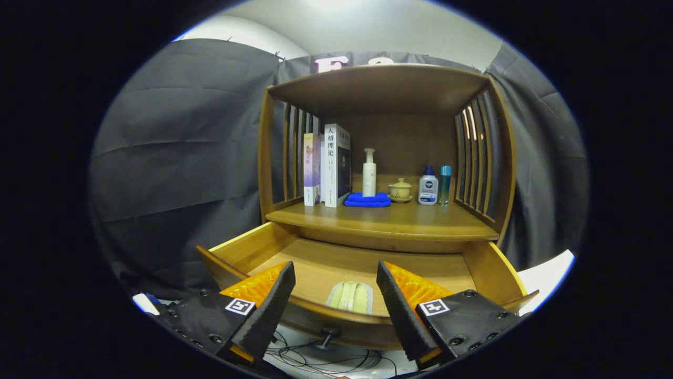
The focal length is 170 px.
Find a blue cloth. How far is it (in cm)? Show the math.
Location: (372, 201)
Edges: (345, 200), (390, 200)
Size in pixels = 390 - 345 = 45 px
Actual size ~ 13.0 cm
Distance from the camera = focal length * actual size / size in pixels = 170 * 13.0 / 45 = 49.1 cm
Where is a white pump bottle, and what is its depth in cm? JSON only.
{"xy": [368, 166], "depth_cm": 53.6}
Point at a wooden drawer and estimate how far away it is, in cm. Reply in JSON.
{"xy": [461, 265], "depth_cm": 29.1}
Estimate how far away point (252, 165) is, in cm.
89.3
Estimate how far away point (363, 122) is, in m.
0.61
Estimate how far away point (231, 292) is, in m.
0.08
